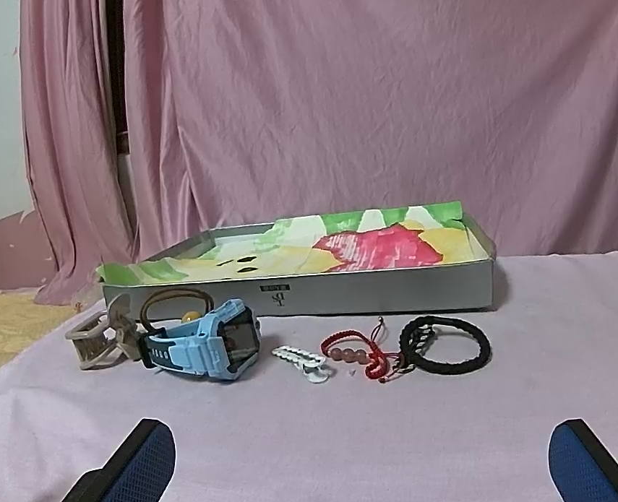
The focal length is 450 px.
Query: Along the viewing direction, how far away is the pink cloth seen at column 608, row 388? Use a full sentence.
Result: The distance between the lens and the pink cloth seen at column 608, row 388 is 18.8 centimetres.
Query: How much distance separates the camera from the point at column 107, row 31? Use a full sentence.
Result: In this image, the depth of the point at column 107, row 31 is roughly 137.6 centimetres.
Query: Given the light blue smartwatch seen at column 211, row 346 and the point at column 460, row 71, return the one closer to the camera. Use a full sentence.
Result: Between the light blue smartwatch seen at column 211, row 346 and the point at column 460, row 71, the one more in the foreground is the light blue smartwatch seen at column 211, row 346.
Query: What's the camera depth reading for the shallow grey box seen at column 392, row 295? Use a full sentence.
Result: The image puts the shallow grey box seen at column 392, row 295 at a depth of 31.8 centimetres.
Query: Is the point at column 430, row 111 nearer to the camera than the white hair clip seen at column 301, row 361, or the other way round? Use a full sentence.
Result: Between the white hair clip seen at column 301, row 361 and the point at column 430, row 111, the one more in the foreground is the white hair clip seen at column 301, row 361.
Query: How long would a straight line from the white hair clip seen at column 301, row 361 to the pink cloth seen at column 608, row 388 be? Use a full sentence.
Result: The distance from the white hair clip seen at column 301, row 361 to the pink cloth seen at column 608, row 388 is 17.9 centimetres.
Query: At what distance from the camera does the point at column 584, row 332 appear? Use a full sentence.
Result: The depth at the point at column 584, row 332 is 25.1 centimetres.
